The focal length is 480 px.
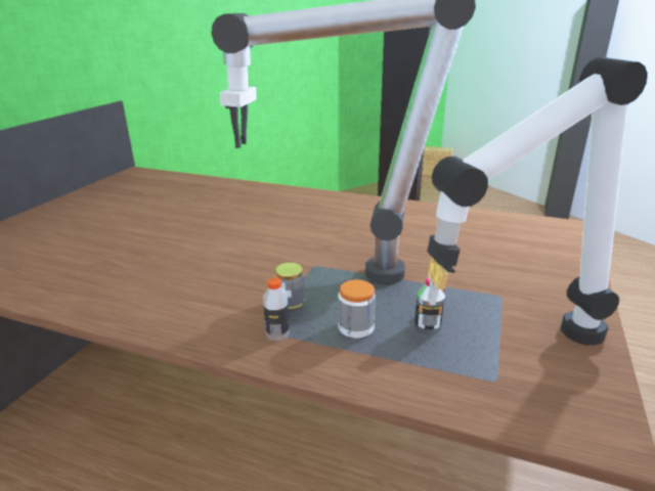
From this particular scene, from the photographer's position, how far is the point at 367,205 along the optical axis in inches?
72.49

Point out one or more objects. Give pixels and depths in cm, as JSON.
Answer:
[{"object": "jar", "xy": [292, 283], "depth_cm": 117.5}, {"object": "bottle", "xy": [427, 312], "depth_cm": 109.4}]

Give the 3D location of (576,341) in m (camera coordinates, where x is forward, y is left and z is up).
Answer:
(1.085, -0.558, -0.214)

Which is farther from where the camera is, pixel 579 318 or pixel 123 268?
pixel 123 268

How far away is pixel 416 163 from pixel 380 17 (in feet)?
1.113

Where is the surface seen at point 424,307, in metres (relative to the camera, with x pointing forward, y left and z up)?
(1.093, -0.218, -0.140)

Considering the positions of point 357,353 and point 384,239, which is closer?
point 357,353

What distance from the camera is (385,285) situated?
4.317ft

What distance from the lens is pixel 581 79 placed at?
869mm

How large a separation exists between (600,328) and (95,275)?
4.292 feet

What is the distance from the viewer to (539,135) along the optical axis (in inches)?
32.87

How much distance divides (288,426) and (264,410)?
122mm

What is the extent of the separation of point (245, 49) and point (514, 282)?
921 mm

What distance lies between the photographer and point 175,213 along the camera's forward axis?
5.867 feet

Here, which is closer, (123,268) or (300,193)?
(123,268)

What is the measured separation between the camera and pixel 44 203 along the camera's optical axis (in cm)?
189.2

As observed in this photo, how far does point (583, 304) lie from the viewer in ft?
3.456

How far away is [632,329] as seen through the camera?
2.272 m
